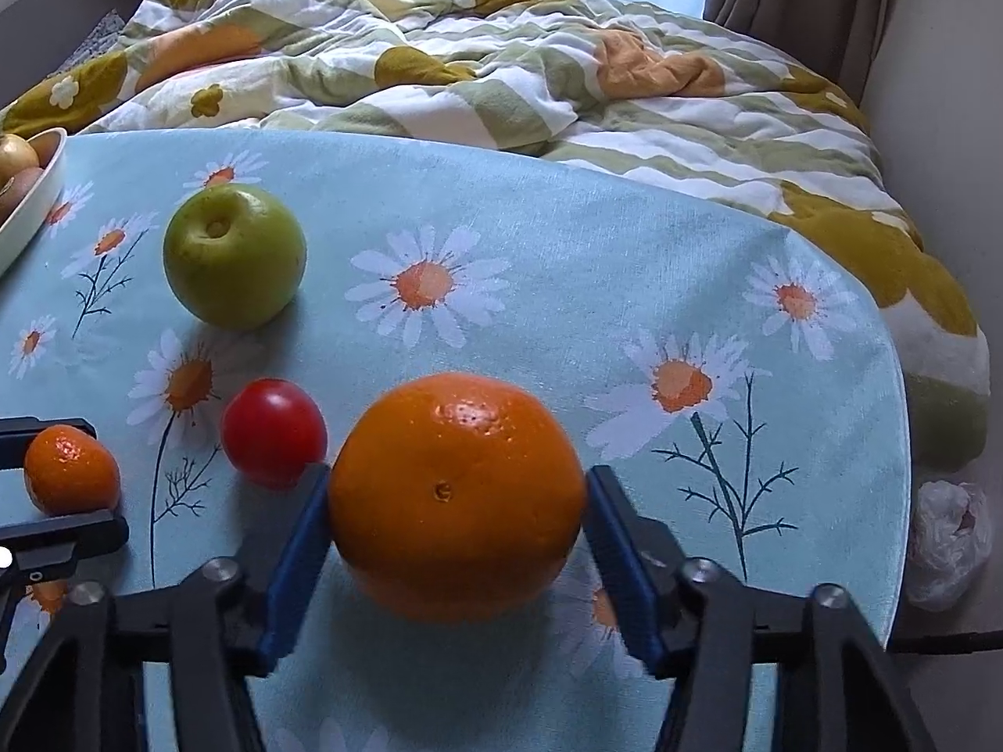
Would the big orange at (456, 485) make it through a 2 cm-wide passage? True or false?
false
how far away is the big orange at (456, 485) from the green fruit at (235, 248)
10.4 cm
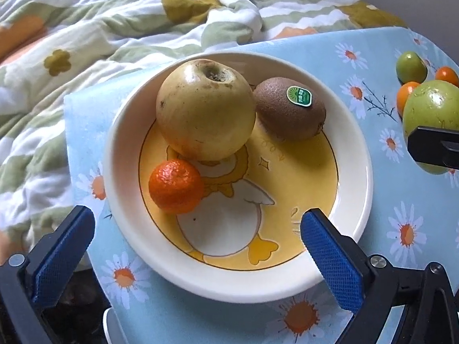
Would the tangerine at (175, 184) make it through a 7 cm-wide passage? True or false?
true
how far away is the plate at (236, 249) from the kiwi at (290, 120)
10.2 cm
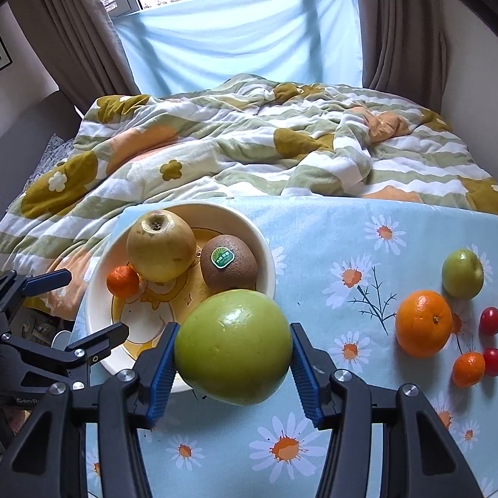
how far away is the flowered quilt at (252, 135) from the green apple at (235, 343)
65.7 cm
